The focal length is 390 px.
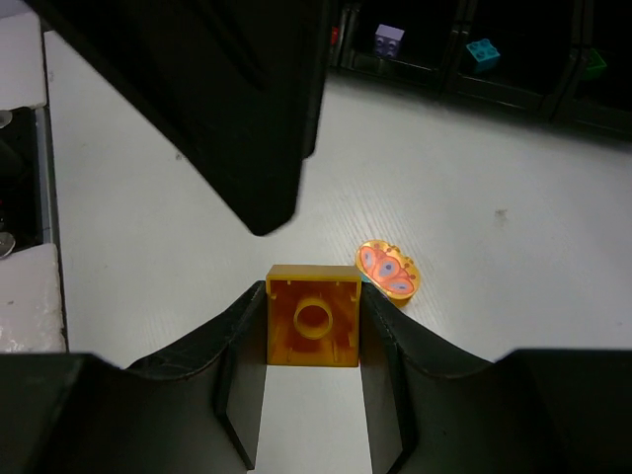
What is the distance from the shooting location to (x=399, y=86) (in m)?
0.449

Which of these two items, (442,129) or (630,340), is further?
(442,129)

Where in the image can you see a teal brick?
(483, 52)

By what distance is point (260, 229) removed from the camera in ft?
0.318

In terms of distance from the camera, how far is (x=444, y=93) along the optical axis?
433 mm

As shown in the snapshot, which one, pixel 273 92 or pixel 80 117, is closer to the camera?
pixel 273 92

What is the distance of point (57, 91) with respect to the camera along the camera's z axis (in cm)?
49.0

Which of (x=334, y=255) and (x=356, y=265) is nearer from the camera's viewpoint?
(x=356, y=265)

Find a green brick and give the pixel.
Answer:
(592, 64)

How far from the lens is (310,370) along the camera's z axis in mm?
337

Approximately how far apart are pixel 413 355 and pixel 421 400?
21 millimetres

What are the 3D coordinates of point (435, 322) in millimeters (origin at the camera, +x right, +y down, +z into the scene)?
(112, 79, 353)

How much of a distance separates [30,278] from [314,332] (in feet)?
1.226

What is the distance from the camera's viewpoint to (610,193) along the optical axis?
16.06 inches

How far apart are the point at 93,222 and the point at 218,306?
0.554ft

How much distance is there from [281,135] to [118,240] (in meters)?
0.366

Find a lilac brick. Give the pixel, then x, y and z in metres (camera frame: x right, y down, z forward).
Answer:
(388,39), at (0.092, -0.237, 0.469)

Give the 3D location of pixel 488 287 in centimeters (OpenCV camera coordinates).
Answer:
(16.6, 5.0, 36.5)

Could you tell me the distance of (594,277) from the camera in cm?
36.7

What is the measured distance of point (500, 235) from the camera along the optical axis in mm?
388
